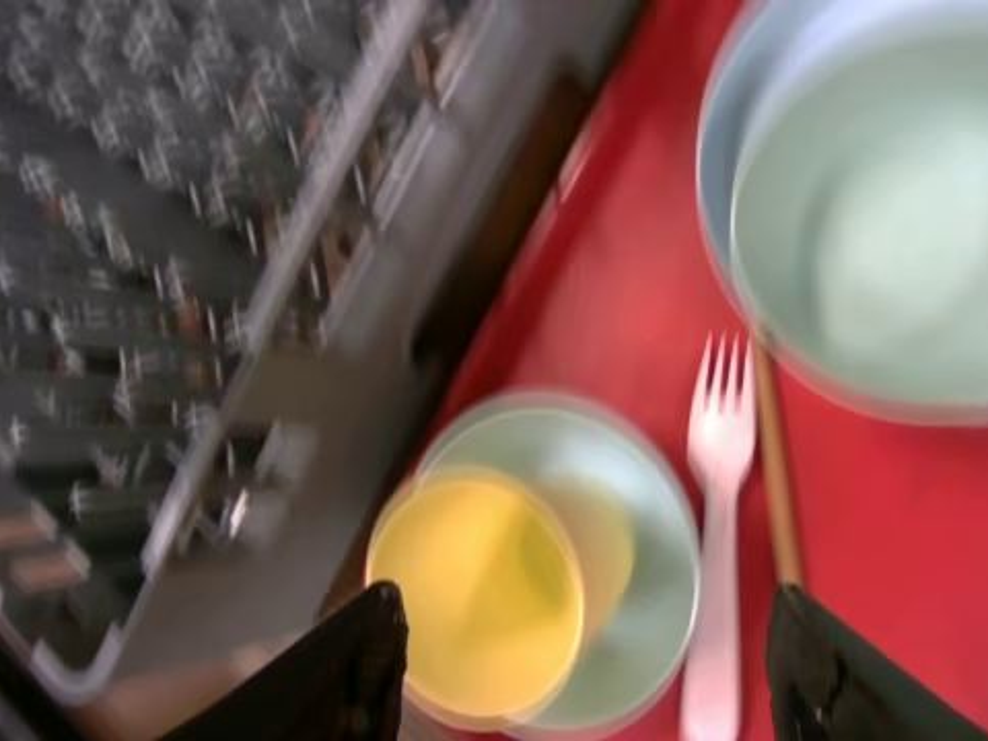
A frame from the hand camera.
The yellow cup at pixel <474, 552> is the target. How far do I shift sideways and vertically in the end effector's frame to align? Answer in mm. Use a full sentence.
The alignment correction needed for the yellow cup at pixel <474, 552> in the gripper's own frame is 35 mm to the left and 70 mm down.

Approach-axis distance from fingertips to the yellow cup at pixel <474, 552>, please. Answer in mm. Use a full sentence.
The forward offset of the yellow cup at pixel <474, 552> from the gripper's fingertips along the approach axis is 97 mm.

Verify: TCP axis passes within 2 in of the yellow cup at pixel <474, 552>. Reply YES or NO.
NO

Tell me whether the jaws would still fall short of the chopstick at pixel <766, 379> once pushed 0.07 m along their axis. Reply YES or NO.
YES

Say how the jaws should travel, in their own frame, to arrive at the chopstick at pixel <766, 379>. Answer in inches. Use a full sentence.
The TCP reaches the chopstick at pixel <766, 379> after a tool-frame translation of 2.7 in to the right, 1.5 in down and 6.2 in forward.

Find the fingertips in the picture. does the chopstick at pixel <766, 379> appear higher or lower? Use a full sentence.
The chopstick at pixel <766, 379> is higher in the picture.

